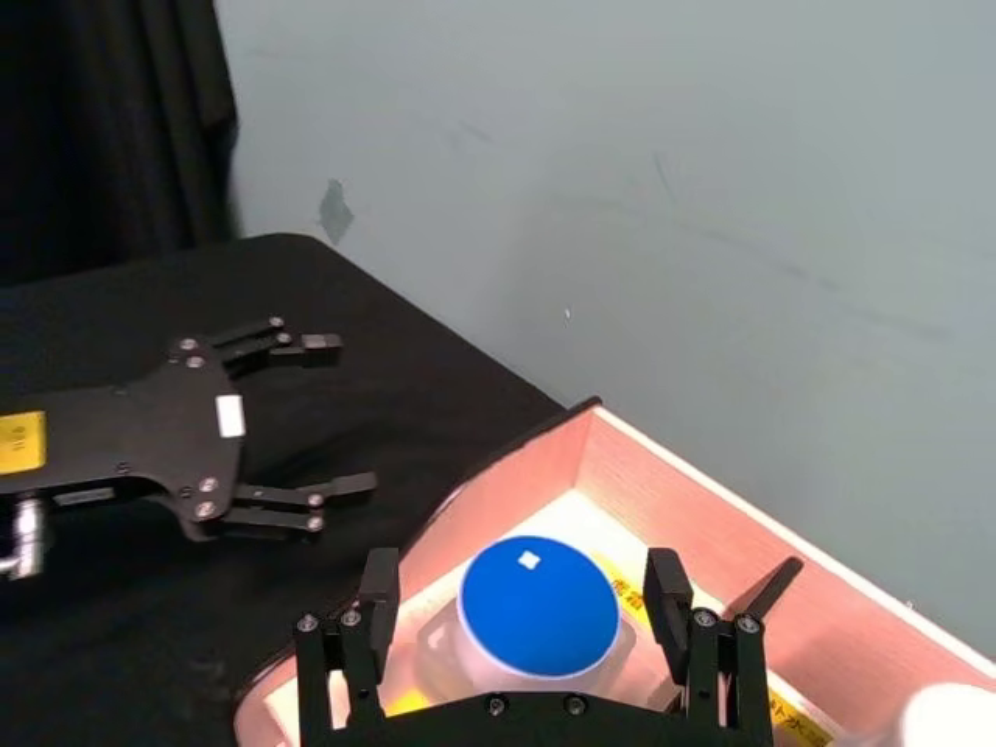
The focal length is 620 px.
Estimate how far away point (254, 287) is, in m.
0.626
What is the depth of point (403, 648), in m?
0.241
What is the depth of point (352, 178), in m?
0.650
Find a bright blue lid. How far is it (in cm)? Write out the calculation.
Pixel: (537, 606)
Opposite edges: (467, 570), (612, 643)
Size in pixels = sqrt((612 - 467)^2 + (643 - 570)^2) = 162 px
Actual size ≈ 5.2 cm
Depth = focal length * actual size / size in pixels = 620 * 5.2 / 162 = 19.9 cm
